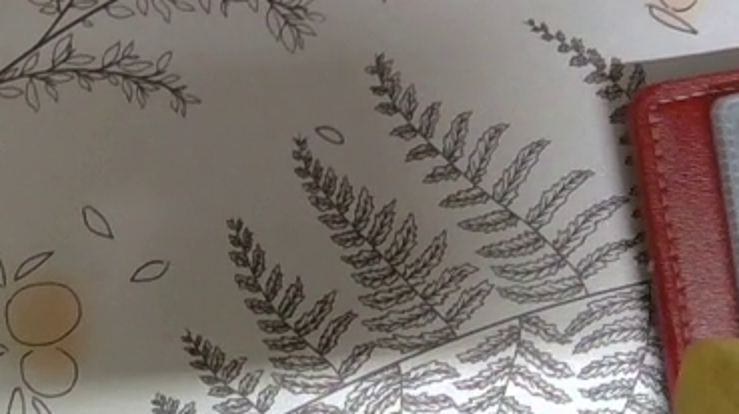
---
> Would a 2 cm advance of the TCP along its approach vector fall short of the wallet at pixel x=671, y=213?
yes
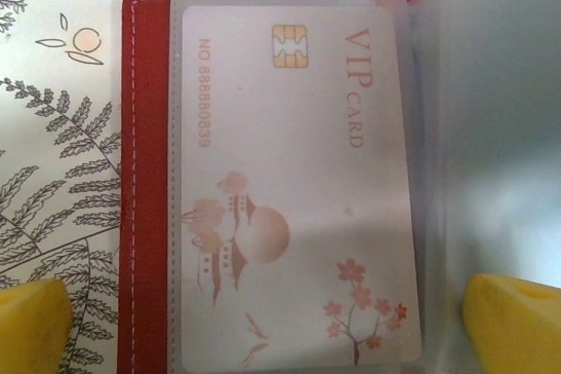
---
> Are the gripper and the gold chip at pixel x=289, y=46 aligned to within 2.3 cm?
no
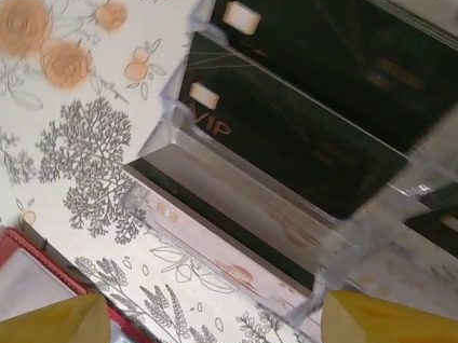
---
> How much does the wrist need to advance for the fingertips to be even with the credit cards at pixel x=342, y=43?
About 6.8 cm.
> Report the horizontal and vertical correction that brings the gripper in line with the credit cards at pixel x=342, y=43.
Just 4.2 cm right and 4.6 cm up.
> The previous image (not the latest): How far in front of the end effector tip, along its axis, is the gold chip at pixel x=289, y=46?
That'd be 3.3 cm.
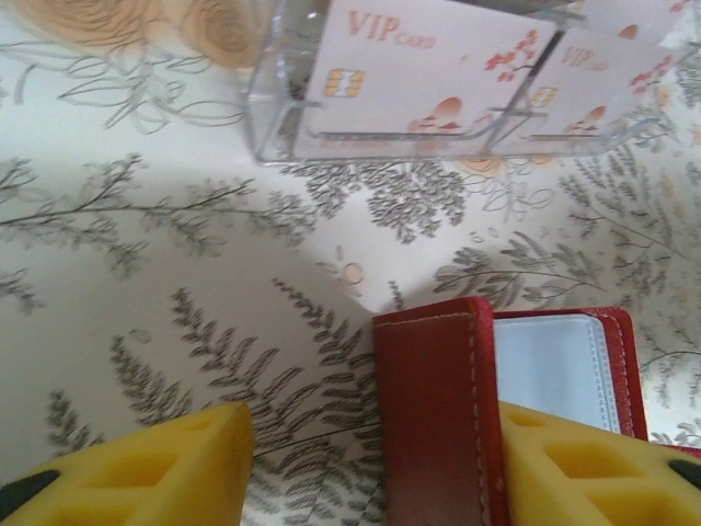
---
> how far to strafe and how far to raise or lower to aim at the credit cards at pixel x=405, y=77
Go 1.4 cm right and 6.6 cm up.
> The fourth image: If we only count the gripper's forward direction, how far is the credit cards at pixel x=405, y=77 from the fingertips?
Estimated 7.6 cm.
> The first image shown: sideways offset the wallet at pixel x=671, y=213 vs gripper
6.6 cm right, roughly.
